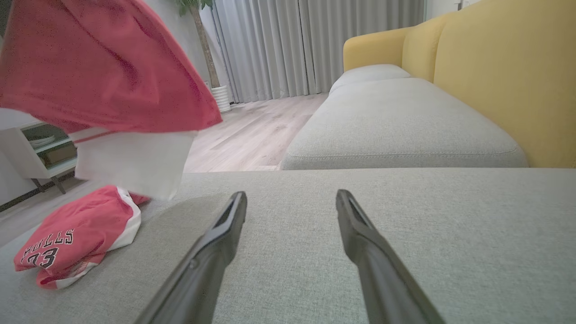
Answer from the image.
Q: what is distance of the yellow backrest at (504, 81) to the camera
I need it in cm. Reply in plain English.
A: Approximately 56.2 cm.
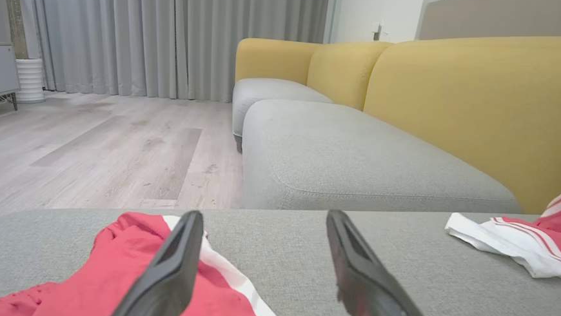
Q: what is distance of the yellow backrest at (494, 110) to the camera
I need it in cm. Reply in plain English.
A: Approximately 85.4 cm.
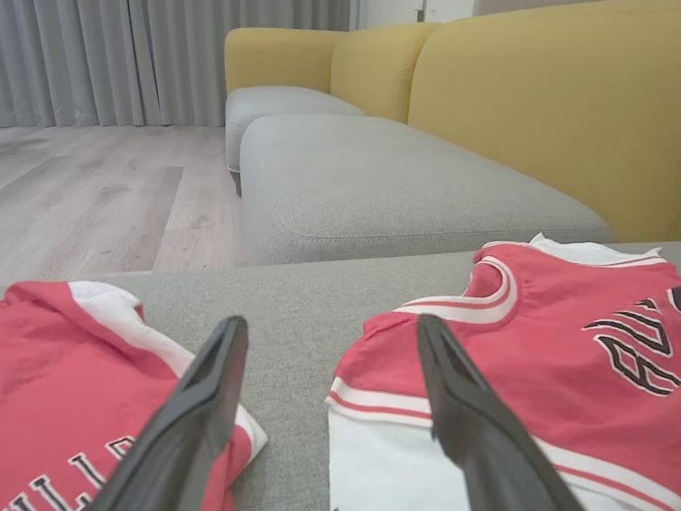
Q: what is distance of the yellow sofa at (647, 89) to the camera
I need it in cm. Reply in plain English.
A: Approximately 69.9 cm.
